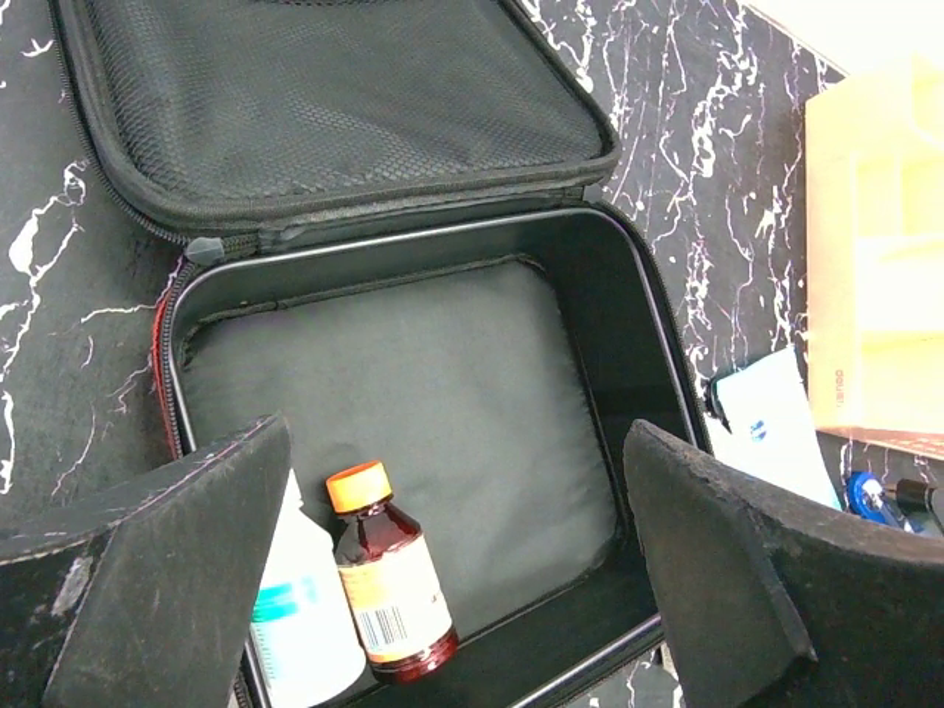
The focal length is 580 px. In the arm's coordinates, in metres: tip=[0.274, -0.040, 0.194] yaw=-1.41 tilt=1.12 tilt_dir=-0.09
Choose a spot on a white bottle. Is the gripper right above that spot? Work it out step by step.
White bottle: pixel (310, 652)
Where the gripper would land: (307, 450)
Offset right in the picture ≈ -0.004 m
Offset up in the picture ≈ -0.086 m
Picture right, in the arm's axes = (cos(yaw), sin(yaw)) = (cos(-1.41), sin(-1.41)) = (0.160, -0.987)
Picture up, in the arm's axes = (-sin(yaw), cos(yaw)) = (0.987, 0.160)
Move = offset right × picture right + offset up × picture up = -0.004 × (0.160, -0.987) + (-0.086) × (0.987, 0.160) = (-0.086, -0.010) m
New position = tip + move = (0.274, -0.040) + (-0.086, -0.010) = (0.188, -0.050) m
Distance to move = √((-0.086)² + (-0.010)²) = 0.087 m
Lined up (within 0.02 m)? 0.087 ≥ 0.02, so no
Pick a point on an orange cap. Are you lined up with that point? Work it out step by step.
Orange cap: pixel (362, 486)
Where the gripper would land: (307, 450)
Offset right in the picture ≈ 0.018 m
Offset up in the picture ≈ -0.017 m
Picture right, in the arm's axes = (cos(yaw), sin(yaw)) = (cos(-1.41), sin(-1.41)) = (0.160, -0.987)
Picture up, in the arm's axes = (-sin(yaw), cos(yaw)) = (0.987, 0.160)
Move = offset right × picture right + offset up × picture up = 0.018 × (0.160, -0.987) + (-0.017) × (0.987, 0.160) = (-0.014, -0.020) m
New position = tip + move = (0.274, -0.040) + (-0.014, -0.020) = (0.260, -0.060) m
Distance to move = √((-0.014)² + (-0.020)²) = 0.024 m
Lined up (within 0.02 m)? 0.024 ≥ 0.02, so no
